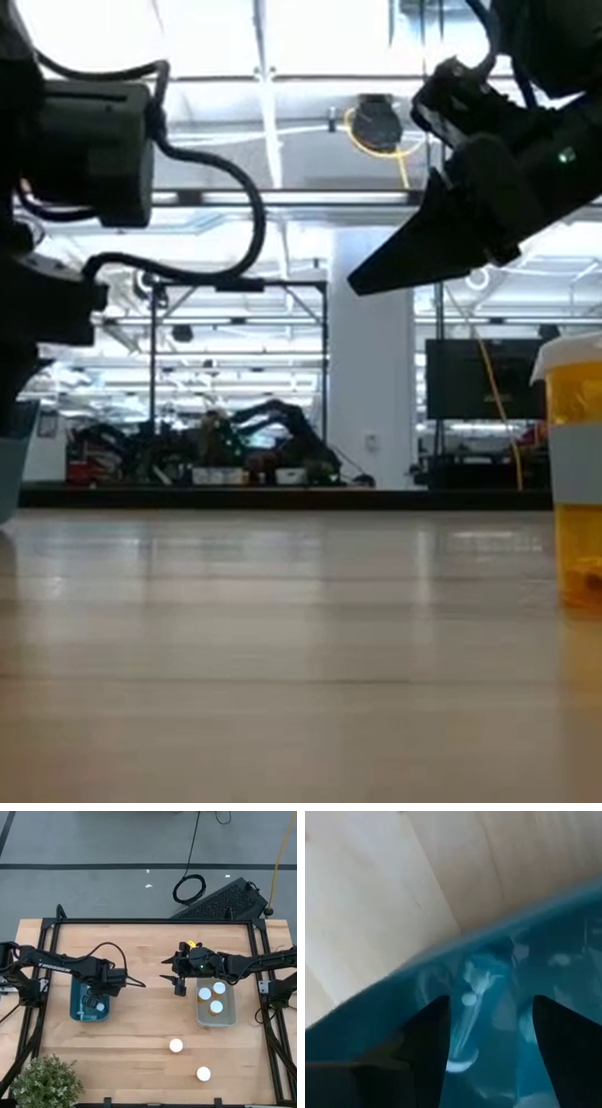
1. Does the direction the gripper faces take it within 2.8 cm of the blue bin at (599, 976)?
no
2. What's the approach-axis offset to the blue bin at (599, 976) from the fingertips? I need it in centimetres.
1.9 cm
